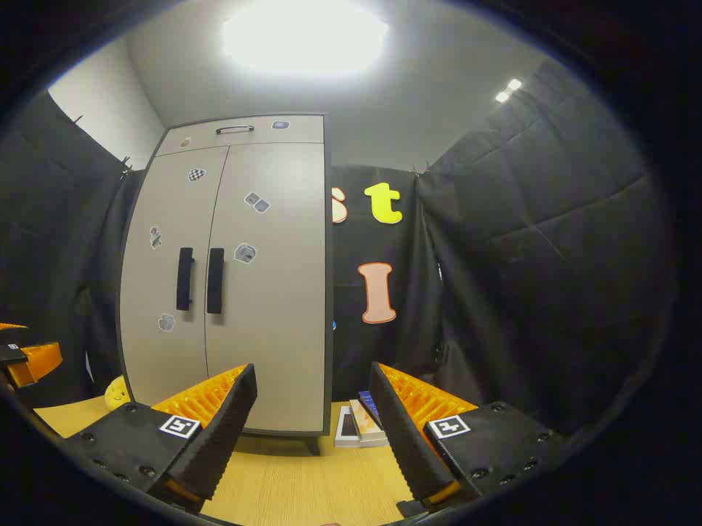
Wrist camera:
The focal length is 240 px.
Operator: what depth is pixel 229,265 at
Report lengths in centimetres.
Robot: 42.1 centimetres.
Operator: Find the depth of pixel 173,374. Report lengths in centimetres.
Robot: 34.5 centimetres.
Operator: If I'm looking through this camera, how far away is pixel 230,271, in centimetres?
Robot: I'd say 42.0 centimetres.
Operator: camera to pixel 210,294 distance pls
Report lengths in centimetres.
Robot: Roughly 39.0 centimetres from the viewpoint.
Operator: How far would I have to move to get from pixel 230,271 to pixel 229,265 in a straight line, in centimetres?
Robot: About 1.4 centimetres apart.
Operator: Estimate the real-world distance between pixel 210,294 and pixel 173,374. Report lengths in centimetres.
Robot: Around 23.8 centimetres, point to point.
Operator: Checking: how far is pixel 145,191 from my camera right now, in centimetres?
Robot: Around 41.1 centimetres.
